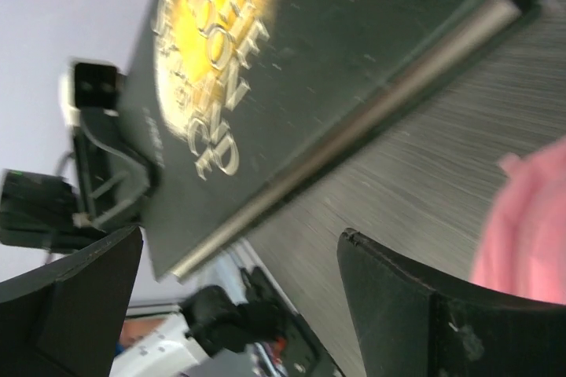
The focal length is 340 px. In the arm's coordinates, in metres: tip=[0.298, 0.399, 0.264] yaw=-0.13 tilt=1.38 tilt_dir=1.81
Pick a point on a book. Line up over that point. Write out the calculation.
Book: pixel (292, 86)
Going straight down, the gripper lands at: (519, 257)
Error right in the picture ≈ 0.054 m (measured in the arm's xy plane; from this camera angle, the point appears left of the landing spot)
Error up in the picture ≈ 0.040 m
Picture right, in the arm's axes = (cos(yaw), sin(yaw)) = (cos(-0.13), sin(-0.13)) = (0.992, -0.130)
Picture up, in the arm's axes = (-sin(yaw), cos(yaw)) = (0.130, 0.992)
Move = error right × picture right + error up × picture up = 0.054 × (0.992, -0.130) + 0.040 × (0.130, 0.992) = (0.059, 0.033) m
Target = tip + move = (0.298, 0.399) + (0.059, 0.033) = (0.357, 0.432) m
Length of the move = √(0.059² + 0.033²) = 0.068 m
Lined up before moving (within 0.02 m)? 0.068 ≥ 0.02, so no
